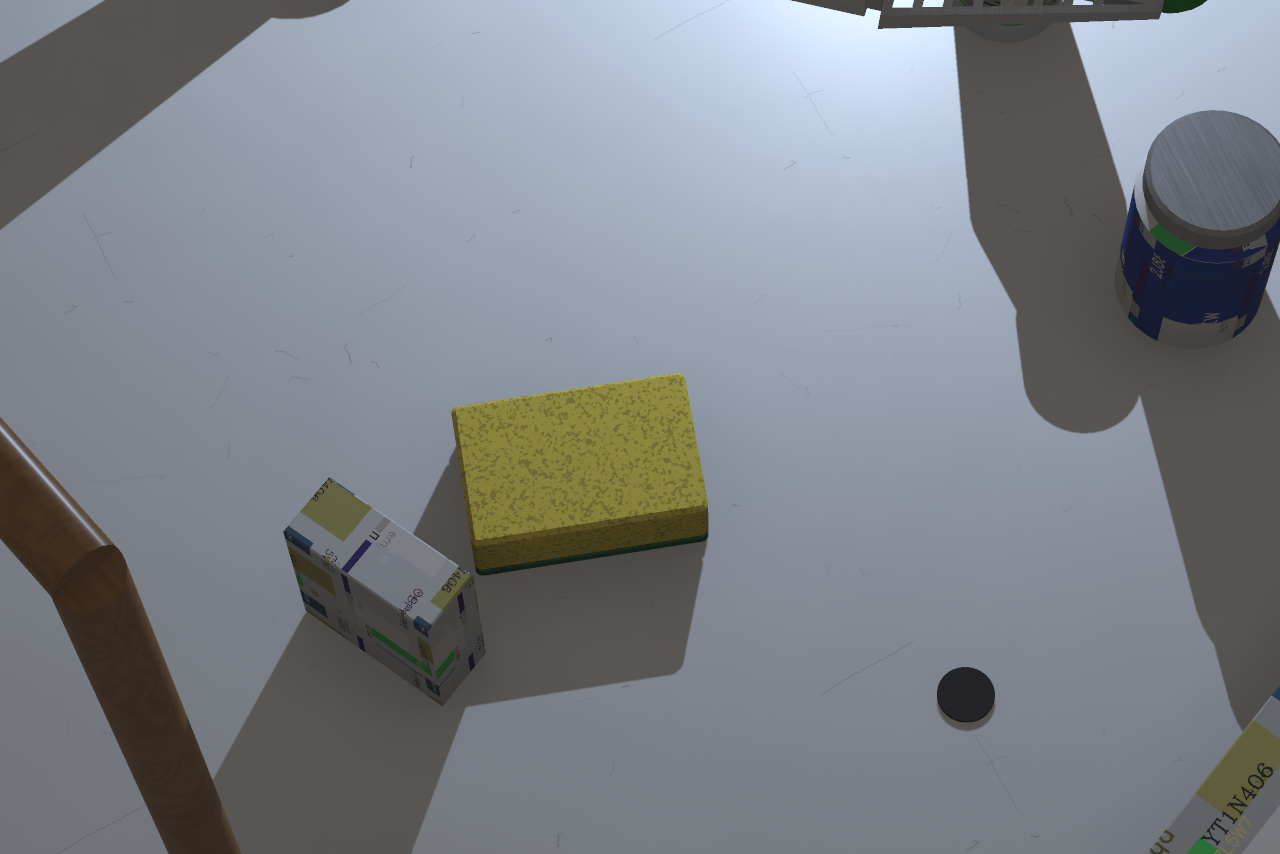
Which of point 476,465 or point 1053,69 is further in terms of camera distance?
point 1053,69

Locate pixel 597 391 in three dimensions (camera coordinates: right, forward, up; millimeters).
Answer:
(-18, 1506, 15)

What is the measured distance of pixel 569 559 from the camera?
150.8cm

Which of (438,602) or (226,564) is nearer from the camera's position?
(438,602)

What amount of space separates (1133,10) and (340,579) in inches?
15.88

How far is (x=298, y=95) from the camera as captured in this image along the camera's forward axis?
63.42 inches

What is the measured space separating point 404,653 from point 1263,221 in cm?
39.6

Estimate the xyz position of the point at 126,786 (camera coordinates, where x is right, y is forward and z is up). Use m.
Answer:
(-0.214, 1.473, -0.150)

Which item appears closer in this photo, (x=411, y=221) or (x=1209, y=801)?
(x=1209, y=801)

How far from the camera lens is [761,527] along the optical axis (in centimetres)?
151.7

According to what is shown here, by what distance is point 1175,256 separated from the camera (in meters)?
1.47

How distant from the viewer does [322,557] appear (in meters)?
1.42

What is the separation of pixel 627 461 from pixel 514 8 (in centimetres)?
25.3

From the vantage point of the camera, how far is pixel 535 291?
1566 millimetres

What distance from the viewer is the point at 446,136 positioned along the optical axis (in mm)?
1600

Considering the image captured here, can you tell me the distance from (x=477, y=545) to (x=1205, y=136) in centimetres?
34.8

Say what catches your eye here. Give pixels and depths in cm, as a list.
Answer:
- coin (965, 694): 148.1 cm
- sponge (580, 474): 149.0 cm

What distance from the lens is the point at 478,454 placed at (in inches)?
58.85
